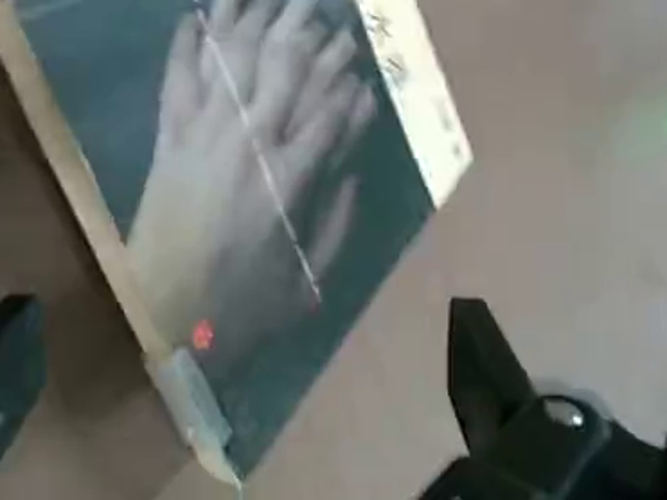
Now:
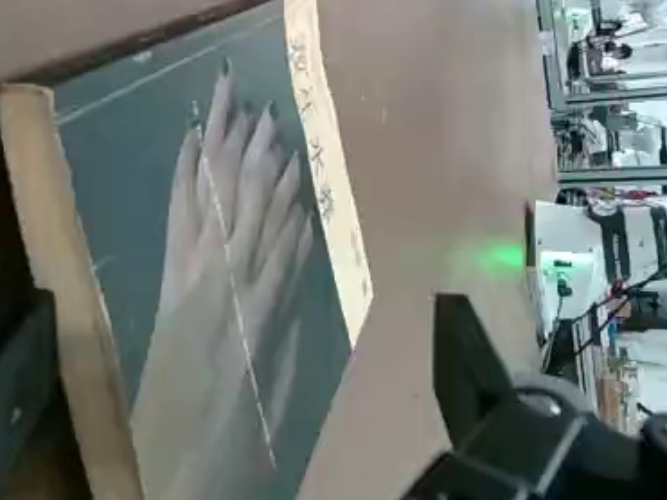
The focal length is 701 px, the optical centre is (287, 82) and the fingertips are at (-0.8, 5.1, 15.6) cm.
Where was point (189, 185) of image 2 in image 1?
[189, 61]
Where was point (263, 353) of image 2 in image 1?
[302, 204]
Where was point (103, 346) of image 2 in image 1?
[91, 192]
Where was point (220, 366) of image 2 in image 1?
[240, 213]
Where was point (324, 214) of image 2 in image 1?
[393, 82]
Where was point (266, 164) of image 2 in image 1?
[300, 39]
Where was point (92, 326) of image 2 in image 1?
[80, 178]
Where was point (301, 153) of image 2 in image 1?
[353, 26]
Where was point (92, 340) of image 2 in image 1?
[83, 189]
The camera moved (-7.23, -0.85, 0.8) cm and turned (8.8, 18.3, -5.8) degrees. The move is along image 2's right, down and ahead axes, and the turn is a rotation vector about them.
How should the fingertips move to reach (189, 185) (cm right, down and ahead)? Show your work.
Same point in image 1: (189, 61)
Lens distortion: small
With the camera's turn undone = (189, 61) rotated by (-8.8, -18.3, 5.8) degrees = (-63, 150)
Disparity in x = -63 - 189 = -252 px
Pixels from centre = -63 - 287 = -350 px
Depth = (focal length · move right - pixels from centre · move ahead) / disparity = (701 · (-7.23) - (-350) · 0.8) / (-252) = (-5068.23 - (-280)) / (-252) = -4788.23 / (-252) = 19.0 cm
Right of the camera = (x - centre x) · depth / focal length = (189 - 287) · 19.0 / 701 = -2.7 cm
Down from the camera = (y - centre y) · depth / focal length = (185 - 82) · 19.0 / 701 = 2.8 cm
Offset = (right, down, depth) - fingertips = (-2.7, 2.8, 19.0) - (-0.8, 5.1, 15.6) = (-1.9, -2.3, 3.4) cm
Would closing now pinch that exact spot? no
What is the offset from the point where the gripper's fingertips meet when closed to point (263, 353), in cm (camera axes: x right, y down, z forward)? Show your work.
Same point in image 1: (302, 204)
Lens distortion: small
With the camera's turn undone = (302, 204) rotated by (-8.8, -18.3, 5.8) degrees = (48, 318)
Disparity in x = 48 - 263 = -215 px
Pixels from centre = 48 - 287 = -239 px
Depth = (focal length · move right - pixels from centre · move ahead) / disparity = (701 · (-7.23) - (-239) · 0.8) / (-215) = (-5068.23 - (-191.2)) / (-215) = -4877.03 / (-215) = 22.7 cm
Right of the camera = (x - centre x) · depth / focal length = (263 - 287) · 22.7 / 701 = -0.8 cm
Down from the camera = (y - centre y) · depth / focal length = (353 - 82) · 22.7 / 701 = 8.8 cm
Offset = (right, down, depth) - fingertips = (-0.8, 8.8, 22.7) - (-0.8, 5.1, 15.6) = (0.0, 3.7, 7.1) cm
Would closing now pinch that exact spot? no
